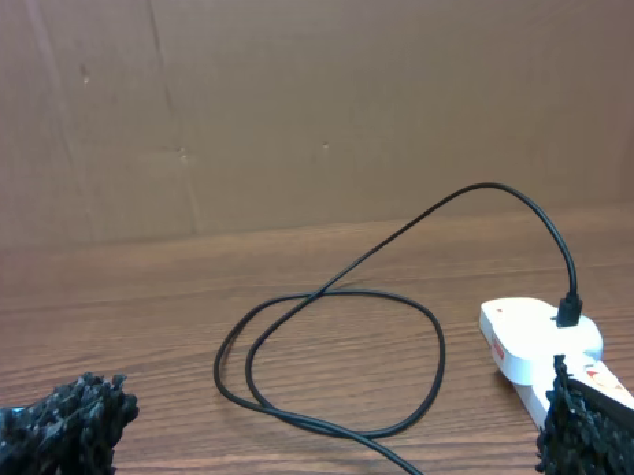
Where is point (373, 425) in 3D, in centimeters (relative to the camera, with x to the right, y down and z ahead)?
(4.0, 13.3, 31.3)

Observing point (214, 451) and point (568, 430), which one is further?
point (214, 451)

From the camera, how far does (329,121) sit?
0.585m

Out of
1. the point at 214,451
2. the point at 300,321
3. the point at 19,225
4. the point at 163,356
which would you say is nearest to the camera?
the point at 214,451

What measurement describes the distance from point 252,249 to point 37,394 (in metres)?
0.283

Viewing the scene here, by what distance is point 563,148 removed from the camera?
594 mm

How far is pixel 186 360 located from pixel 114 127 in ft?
1.155

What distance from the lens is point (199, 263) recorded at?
56.6 cm

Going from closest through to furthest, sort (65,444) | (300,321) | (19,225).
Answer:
(65,444)
(300,321)
(19,225)

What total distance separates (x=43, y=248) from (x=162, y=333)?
339 millimetres

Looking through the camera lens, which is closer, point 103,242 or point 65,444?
point 65,444

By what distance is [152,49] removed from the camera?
55.4cm

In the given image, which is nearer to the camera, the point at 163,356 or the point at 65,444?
the point at 65,444

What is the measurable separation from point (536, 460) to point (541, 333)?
8.1 cm

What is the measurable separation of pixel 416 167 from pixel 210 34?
1.029 ft

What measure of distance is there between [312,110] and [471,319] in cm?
33.2

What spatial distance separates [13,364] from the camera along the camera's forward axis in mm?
418

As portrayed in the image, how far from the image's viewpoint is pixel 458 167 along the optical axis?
60.8 centimetres

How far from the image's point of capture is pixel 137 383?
14.86 inches

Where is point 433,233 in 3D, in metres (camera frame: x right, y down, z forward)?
(0.154, -0.005, 0.581)

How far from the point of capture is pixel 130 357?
40.9cm

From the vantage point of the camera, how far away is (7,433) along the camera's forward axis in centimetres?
6.7

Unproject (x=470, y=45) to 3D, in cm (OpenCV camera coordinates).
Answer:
(19.2, -23.9, 54.4)
